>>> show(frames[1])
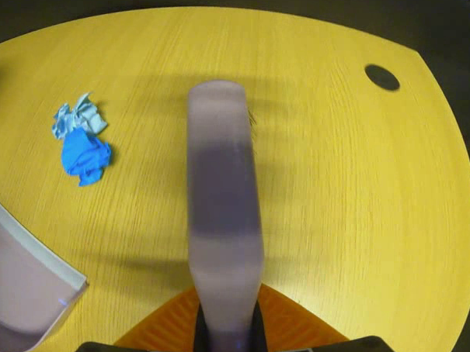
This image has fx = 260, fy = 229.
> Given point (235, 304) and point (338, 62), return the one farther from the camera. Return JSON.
{"value": "point (338, 62)"}
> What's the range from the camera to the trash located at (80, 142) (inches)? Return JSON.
{"value_in": 6.8}
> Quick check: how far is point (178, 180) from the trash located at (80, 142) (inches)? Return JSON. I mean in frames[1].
{"value_in": 3.6}
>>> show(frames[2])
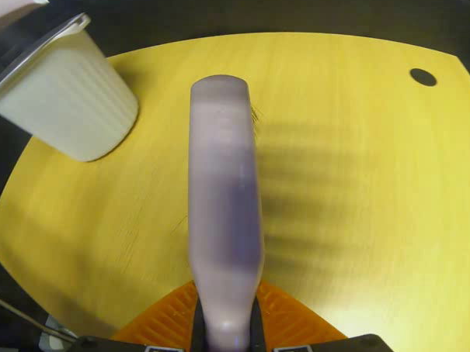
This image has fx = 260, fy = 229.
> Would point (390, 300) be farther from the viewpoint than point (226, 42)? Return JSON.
{"value": false}
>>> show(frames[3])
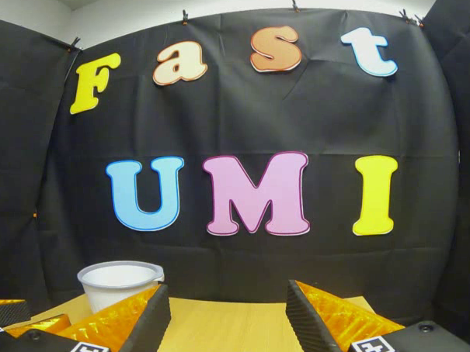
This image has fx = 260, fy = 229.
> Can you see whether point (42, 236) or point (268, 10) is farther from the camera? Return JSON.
{"value": "point (42, 236)"}
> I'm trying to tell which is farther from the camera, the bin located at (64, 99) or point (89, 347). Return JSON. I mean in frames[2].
{"value": "bin located at (64, 99)"}
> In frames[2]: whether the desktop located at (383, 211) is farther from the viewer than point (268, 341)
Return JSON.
{"value": true}
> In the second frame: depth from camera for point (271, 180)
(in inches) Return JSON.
{"value_in": 8.7}
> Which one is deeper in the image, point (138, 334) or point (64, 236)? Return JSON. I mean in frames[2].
{"value": "point (64, 236)"}
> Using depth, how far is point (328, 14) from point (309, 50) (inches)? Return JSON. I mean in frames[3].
{"value_in": 6.8}
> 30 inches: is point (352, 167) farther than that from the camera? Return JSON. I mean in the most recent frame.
{"value": false}
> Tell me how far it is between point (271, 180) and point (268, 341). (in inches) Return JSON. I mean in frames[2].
{"value_in": 6.4}
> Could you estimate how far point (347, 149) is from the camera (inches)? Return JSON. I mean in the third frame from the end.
{"value_in": 8.9}
